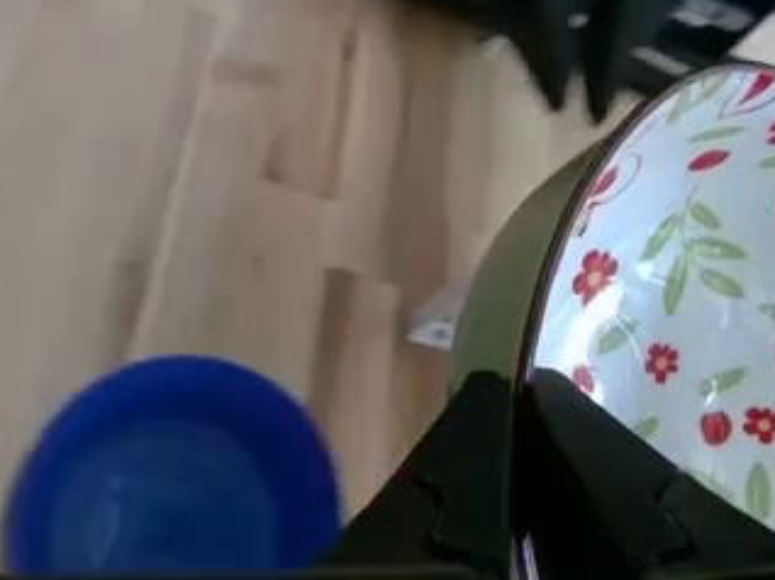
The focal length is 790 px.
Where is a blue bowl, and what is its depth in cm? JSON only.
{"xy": [174, 481], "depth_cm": 33.0}
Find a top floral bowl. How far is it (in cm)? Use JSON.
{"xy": [727, 310], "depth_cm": 18.1}
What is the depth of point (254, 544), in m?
0.335
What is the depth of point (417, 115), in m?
0.513
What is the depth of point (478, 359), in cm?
11.7
